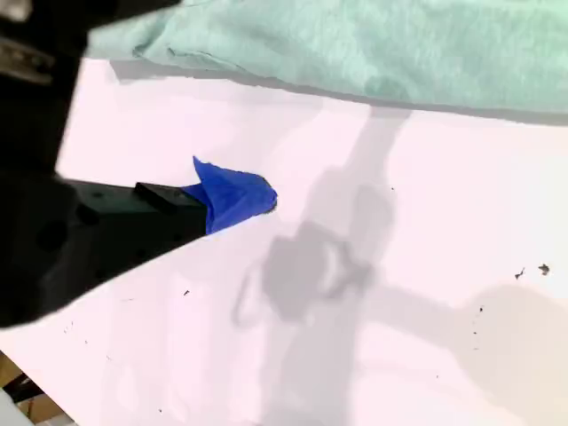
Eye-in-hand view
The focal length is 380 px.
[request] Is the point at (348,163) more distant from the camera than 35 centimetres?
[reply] nope
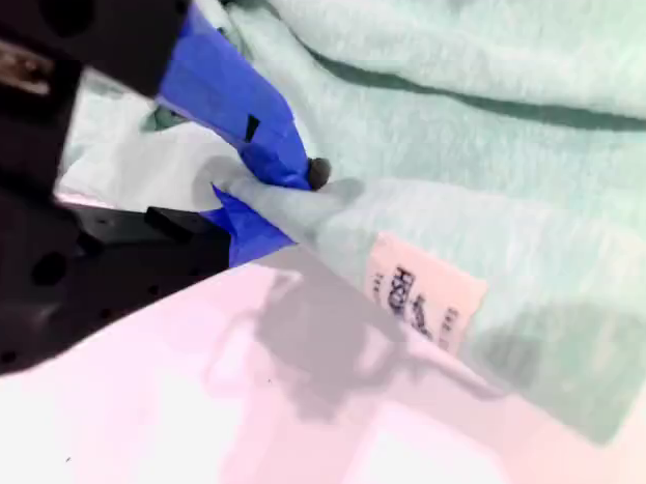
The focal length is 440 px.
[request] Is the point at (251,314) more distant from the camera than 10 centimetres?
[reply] yep
